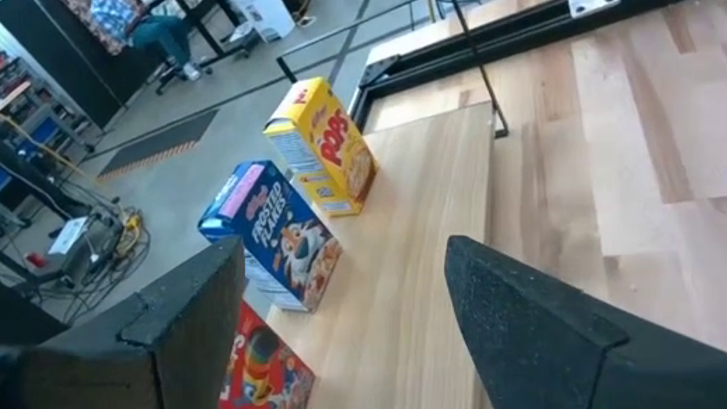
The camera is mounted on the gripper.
Tell me if the blue box at (259, 212) is on the right or left side of the gripper as shown in the photo.
left
which way should the gripper go, right or left, to give the red box at (268, 383) more room?
right
Which way does the blue box at (259, 212) have to go in the picture to reach the red box at (268, 383)? Up or down?
down
To get the red box at (268, 383) to the yellow box at (311, 130), which way does it have to go in the frame: down or up?
up
